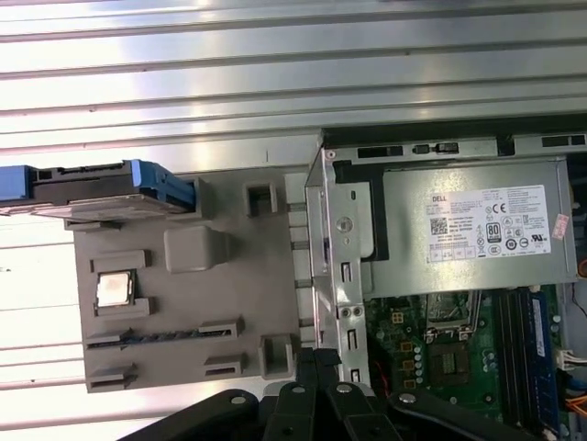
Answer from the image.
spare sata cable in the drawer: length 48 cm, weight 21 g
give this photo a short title opened desktop pc beside a parts tray
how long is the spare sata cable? the spare sata cable is 48 cm long.
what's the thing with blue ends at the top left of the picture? it looks like a hard drive in a blue caddy.
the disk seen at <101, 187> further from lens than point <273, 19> no
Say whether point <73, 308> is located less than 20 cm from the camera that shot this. no
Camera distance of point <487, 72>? 39.0 cm
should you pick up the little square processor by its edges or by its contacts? edges
